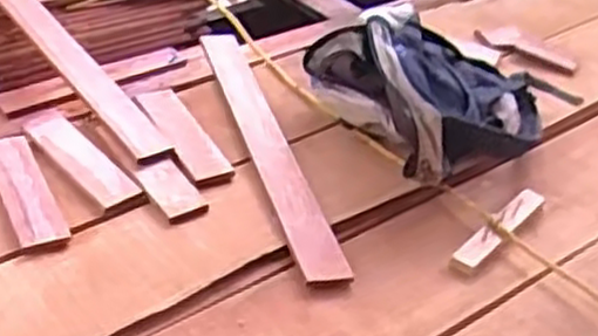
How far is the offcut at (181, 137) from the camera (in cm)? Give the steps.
Edges: (149, 92), (219, 181)
Actual span ≈ 17.2 cm
Apparent span = √((219 − 149)² + (181 − 92)²) = 113 px
Focal length ≈ 870 px
Distance = focal length × actual span ÷ apparent span = 870 × 17.2 ÷ 113 = 132.4 cm
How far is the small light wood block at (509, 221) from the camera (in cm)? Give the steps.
Edges: (457, 268), (538, 193)
Actual span ≈ 15.2 cm
Apparent span = √((538 − 457)² + (268 − 193)²) = 110 px
Distance = focal length × actual span ÷ apparent span = 870 × 15.2 ÷ 110 = 120.2 cm
